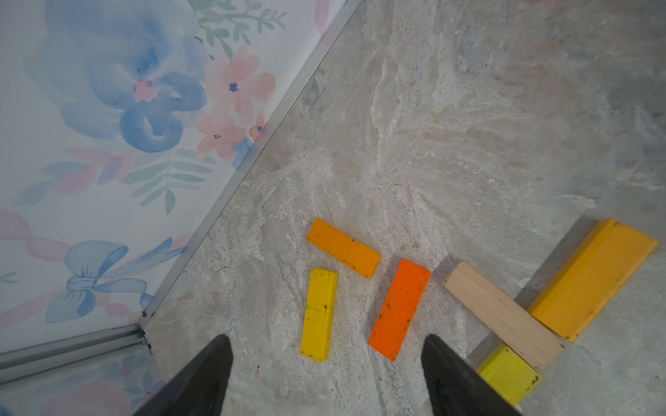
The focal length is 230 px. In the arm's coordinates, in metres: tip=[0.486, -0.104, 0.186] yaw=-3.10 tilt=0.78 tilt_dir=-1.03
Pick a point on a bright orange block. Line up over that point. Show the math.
Bright orange block: pixel (408, 286)
Going straight down, the gripper lands at: (396, 295)
Gap right in the picture ≈ 0.011 m
Gap up in the picture ≈ 0.008 m
Picture right, in the arm's axes = (cos(yaw), sin(yaw)) = (cos(-3.10), sin(-3.10)) = (-0.999, -0.042)
Picture up, in the arm's axes = (-sin(yaw), cos(yaw)) = (0.042, -0.999)
Move = gap right * picture right + gap up * picture up = 0.011 * (-0.999, -0.042) + 0.008 * (0.042, -0.999) = (-0.011, -0.008) m
New position = tip + move = (0.486, -0.104) + (-0.011, -0.008) = (0.475, -0.112) m
Distance to move = sqrt((-0.011)^2 + (-0.008)^2) = 0.014 m
Already lined up (within 0.02 m)? 0.014 < 0.02, so yes
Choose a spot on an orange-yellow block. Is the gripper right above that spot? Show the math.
Orange-yellow block: pixel (359, 257)
Going straight down, the gripper lands at: (396, 295)
Gap right in the picture ≈ -0.037 m
Gap up in the picture ≈ 0.035 m
Picture right, in the arm's axes = (cos(yaw), sin(yaw)) = (cos(-3.10), sin(-3.10)) = (-0.999, -0.042)
Picture up, in the arm's axes = (-sin(yaw), cos(yaw)) = (0.042, -0.999)
Move = gap right * picture right + gap up * picture up = -0.037 * (-0.999, -0.042) + 0.035 * (0.042, -0.999) = (0.038, -0.033) m
New position = tip + move = (0.486, -0.104) + (0.038, -0.033) = (0.524, -0.137) m
Distance to move = sqrt(0.038^2 + (-0.033)^2) = 0.050 m
Lined up (within 0.02 m)? 0.050 >= 0.02, so no
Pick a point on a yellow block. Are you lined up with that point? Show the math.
Yellow block: pixel (317, 324)
Going straight down, the gripper lands at: (396, 295)
Gap right in the picture ≈ -0.086 m
Gap up in the picture ≈ -0.032 m
Picture right, in the arm's axes = (cos(yaw), sin(yaw)) = (cos(-3.10), sin(-3.10)) = (-0.999, -0.042)
Picture up, in the arm's axes = (-sin(yaw), cos(yaw)) = (0.042, -0.999)
Move = gap right * picture right + gap up * picture up = -0.086 * (-0.999, -0.042) + (-0.032) * (0.042, -0.999) = (0.085, 0.036) m
New position = tip + move = (0.486, -0.104) + (0.085, 0.036) = (0.571, -0.068) m
Distance to move = sqrt(0.085^2 + 0.036^2) = 0.092 m
Lined up (within 0.02 m)? 0.092 >= 0.02, so no
